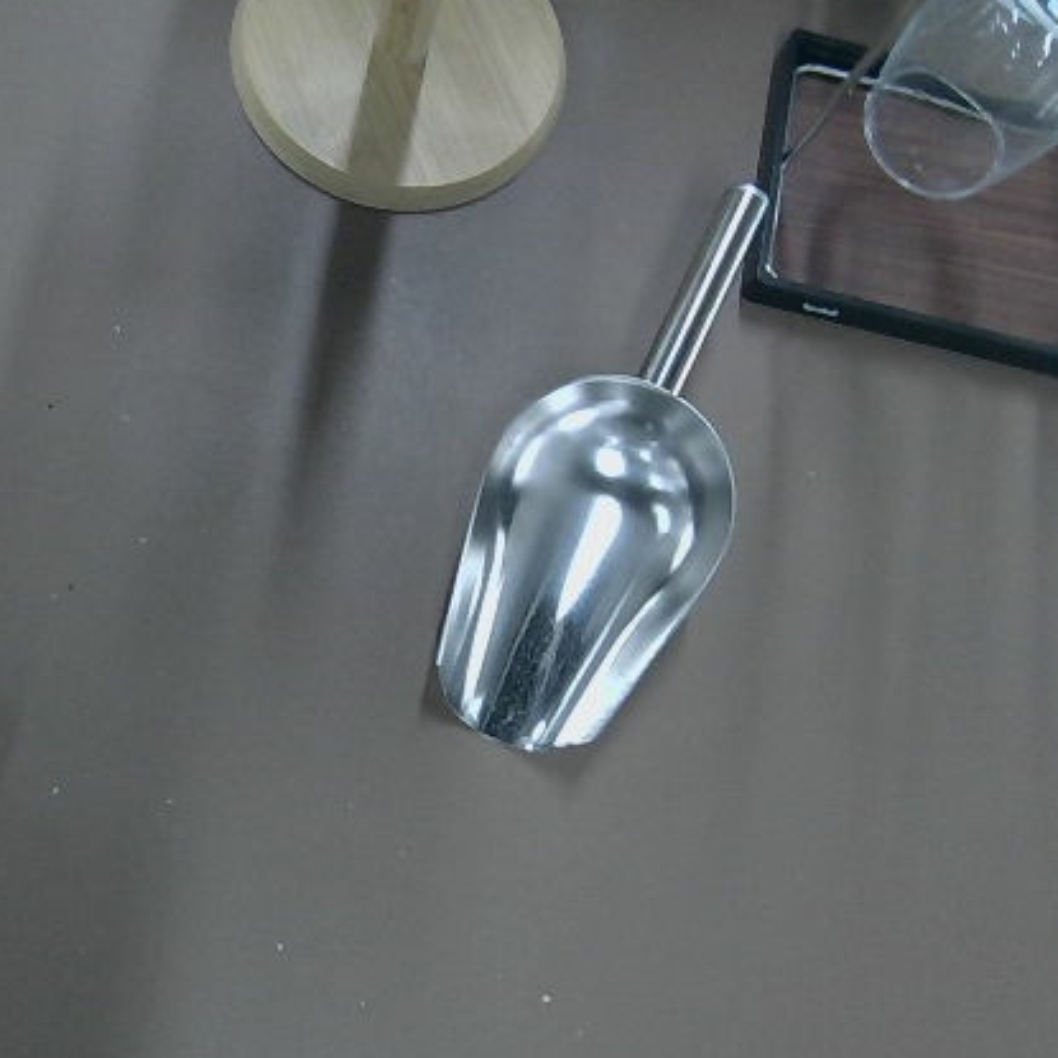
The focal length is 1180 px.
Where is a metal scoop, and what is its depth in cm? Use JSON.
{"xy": [600, 523], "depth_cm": 46.0}
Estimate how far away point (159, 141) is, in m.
0.512
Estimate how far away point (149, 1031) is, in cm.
43.1
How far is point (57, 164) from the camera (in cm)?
50.5
